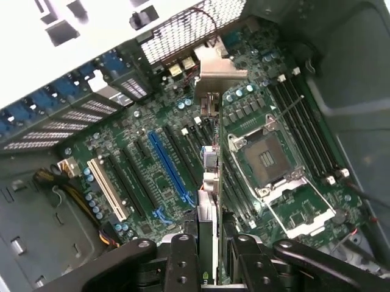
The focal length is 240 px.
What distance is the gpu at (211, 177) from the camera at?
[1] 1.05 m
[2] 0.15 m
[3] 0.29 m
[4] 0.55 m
2
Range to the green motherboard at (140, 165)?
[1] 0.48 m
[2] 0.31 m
2
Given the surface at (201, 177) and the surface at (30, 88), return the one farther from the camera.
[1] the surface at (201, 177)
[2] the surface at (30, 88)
1
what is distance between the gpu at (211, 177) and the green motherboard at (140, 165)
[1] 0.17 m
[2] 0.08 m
1
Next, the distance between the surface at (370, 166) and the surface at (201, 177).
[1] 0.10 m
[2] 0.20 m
2
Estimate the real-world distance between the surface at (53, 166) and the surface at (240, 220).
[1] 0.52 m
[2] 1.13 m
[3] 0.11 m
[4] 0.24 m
4
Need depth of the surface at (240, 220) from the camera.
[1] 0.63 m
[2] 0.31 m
2
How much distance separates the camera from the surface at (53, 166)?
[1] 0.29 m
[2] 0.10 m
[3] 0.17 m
1
